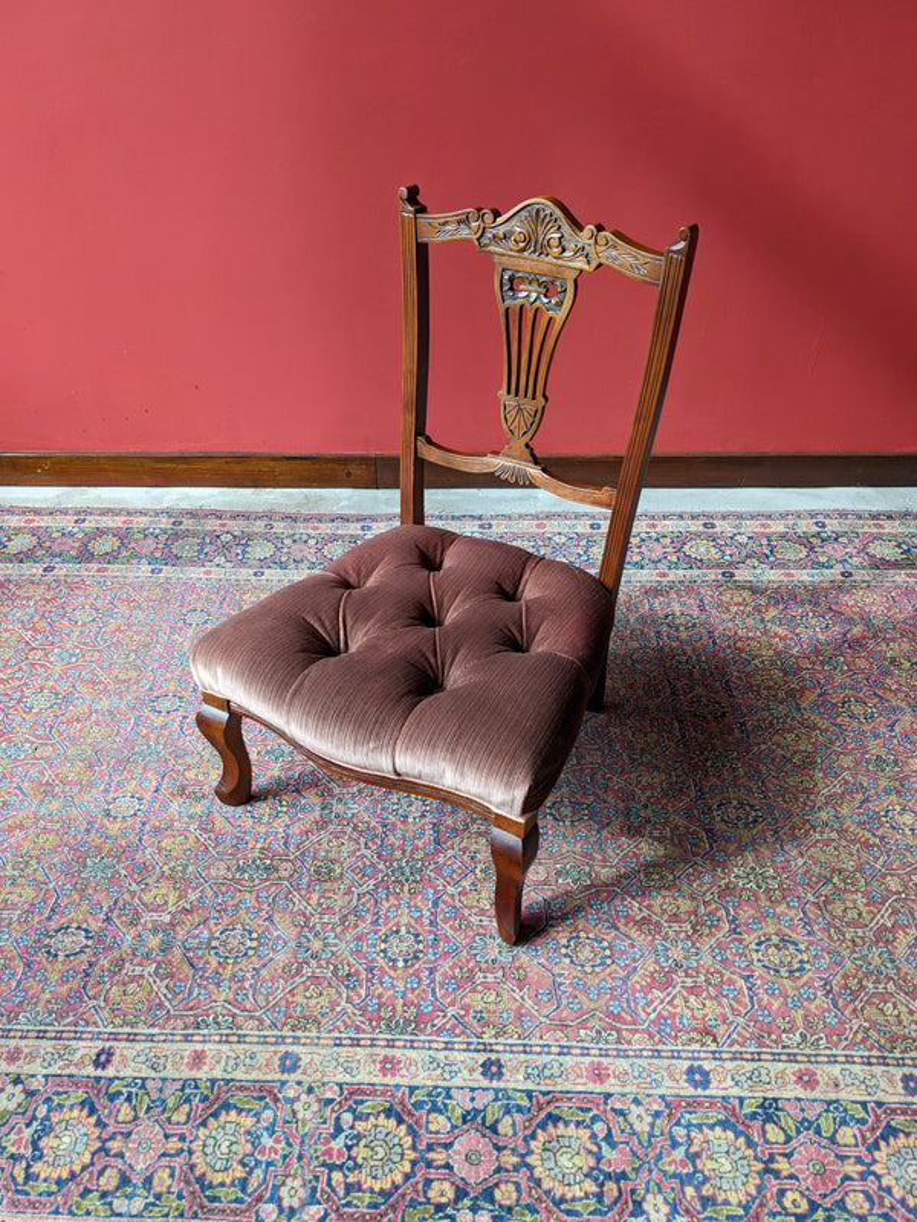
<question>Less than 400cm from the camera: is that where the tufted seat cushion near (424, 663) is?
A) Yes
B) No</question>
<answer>A)</answer>
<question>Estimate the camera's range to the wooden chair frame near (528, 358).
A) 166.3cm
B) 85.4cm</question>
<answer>A)</answer>
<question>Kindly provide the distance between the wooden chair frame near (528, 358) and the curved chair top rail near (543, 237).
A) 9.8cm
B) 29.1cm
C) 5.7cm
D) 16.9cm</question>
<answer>D)</answer>
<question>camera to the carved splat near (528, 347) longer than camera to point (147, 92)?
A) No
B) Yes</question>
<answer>A)</answer>
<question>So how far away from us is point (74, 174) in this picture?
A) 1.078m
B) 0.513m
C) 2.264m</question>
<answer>C)</answer>
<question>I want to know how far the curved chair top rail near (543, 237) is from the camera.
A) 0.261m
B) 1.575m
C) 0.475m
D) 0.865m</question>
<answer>B)</answer>
